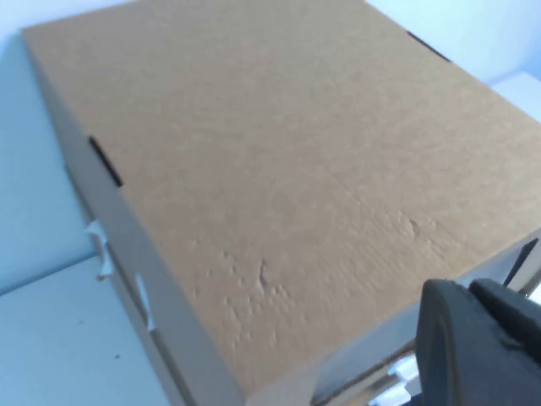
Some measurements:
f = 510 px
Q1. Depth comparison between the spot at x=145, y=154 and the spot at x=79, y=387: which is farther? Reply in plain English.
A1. Looks like the spot at x=79, y=387.

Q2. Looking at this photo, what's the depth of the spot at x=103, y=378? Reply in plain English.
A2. About 511 mm.

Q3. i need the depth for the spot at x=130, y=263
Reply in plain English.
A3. It's about 378 mm away.

